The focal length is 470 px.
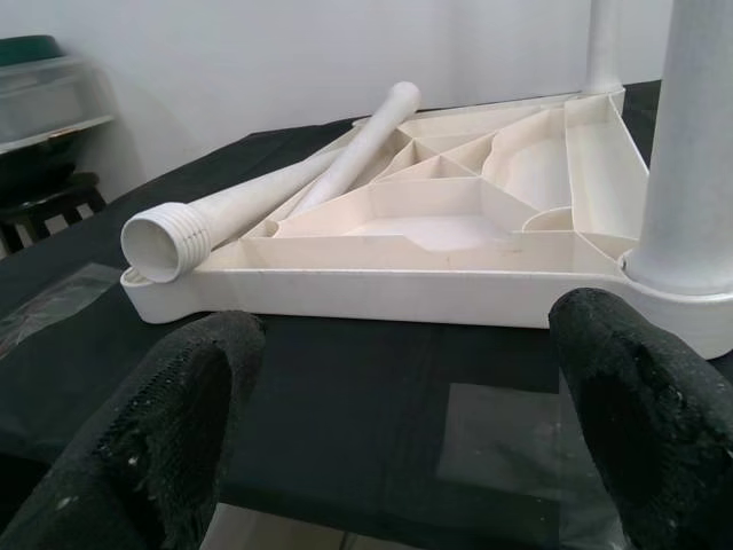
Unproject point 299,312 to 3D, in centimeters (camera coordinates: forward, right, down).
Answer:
(29.4, -4.3, 2.4)

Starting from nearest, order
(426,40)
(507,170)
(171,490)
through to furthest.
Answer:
(171,490)
(507,170)
(426,40)

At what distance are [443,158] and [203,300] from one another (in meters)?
0.25

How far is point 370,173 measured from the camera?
49.9 centimetres

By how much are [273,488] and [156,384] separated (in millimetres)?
151

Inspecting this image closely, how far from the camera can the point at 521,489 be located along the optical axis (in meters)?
0.18

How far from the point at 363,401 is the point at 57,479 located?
0.18m

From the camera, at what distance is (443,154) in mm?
439

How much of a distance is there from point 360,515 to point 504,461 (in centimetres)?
6.1

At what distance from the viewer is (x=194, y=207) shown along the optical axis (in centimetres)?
32.2

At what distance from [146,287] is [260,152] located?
513 mm

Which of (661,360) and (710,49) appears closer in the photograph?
(661,360)

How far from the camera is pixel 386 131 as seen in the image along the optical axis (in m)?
0.53

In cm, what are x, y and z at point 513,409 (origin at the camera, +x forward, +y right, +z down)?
(20.8, 6.5, 6.1)

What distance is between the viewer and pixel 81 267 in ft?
1.54

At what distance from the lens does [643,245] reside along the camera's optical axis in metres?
0.20

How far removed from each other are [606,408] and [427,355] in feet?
0.56

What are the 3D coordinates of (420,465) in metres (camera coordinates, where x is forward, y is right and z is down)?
(0.193, 0.022, 0.080)

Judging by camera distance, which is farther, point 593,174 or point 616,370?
point 593,174

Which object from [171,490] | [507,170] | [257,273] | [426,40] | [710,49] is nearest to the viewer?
[171,490]

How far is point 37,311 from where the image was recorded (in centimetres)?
40.1

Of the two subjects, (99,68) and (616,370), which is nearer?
(616,370)

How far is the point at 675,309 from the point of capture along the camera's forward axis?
18.6cm
